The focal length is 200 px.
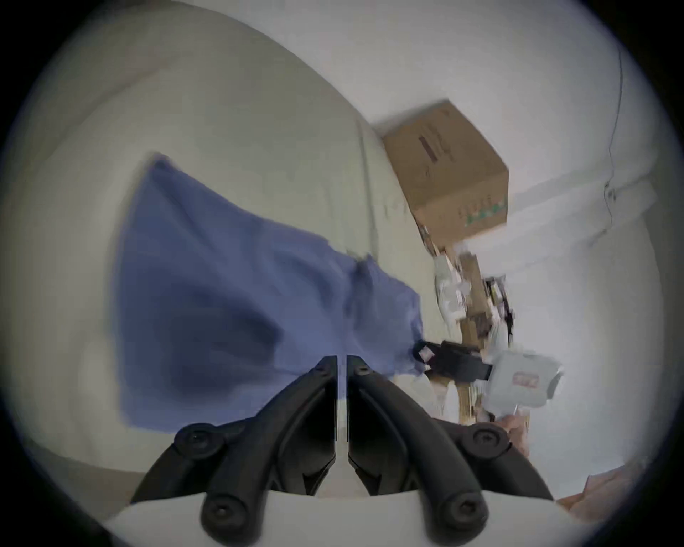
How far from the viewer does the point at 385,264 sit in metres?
0.434

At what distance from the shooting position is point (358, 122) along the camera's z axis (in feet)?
2.638

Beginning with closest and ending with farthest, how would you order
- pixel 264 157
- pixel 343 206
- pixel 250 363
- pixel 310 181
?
pixel 250 363 → pixel 264 157 → pixel 310 181 → pixel 343 206

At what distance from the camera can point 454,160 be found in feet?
2.511

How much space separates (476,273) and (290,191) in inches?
69.67

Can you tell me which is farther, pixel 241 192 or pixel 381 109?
pixel 381 109

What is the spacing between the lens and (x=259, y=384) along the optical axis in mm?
152

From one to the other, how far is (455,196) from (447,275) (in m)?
0.357

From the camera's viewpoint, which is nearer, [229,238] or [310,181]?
[229,238]

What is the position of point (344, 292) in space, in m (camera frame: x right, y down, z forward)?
(0.003, 0.024, 0.278)

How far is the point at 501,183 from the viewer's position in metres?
0.624

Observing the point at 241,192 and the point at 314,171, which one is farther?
the point at 314,171

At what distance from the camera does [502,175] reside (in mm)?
612

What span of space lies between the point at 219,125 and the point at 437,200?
2.802 feet

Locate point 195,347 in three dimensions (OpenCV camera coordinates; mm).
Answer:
(-112, 55, 121)

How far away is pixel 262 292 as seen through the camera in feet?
0.607

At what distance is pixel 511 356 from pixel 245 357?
1.062 feet

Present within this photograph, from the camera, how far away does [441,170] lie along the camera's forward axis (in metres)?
0.803

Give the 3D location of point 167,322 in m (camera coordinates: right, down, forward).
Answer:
(-0.128, 0.035, 0.110)

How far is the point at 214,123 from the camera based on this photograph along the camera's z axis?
0.173 meters

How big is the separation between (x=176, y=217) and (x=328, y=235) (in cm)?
20.5

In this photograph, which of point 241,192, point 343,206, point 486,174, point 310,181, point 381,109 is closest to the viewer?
point 241,192

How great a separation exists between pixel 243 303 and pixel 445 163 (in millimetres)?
1020
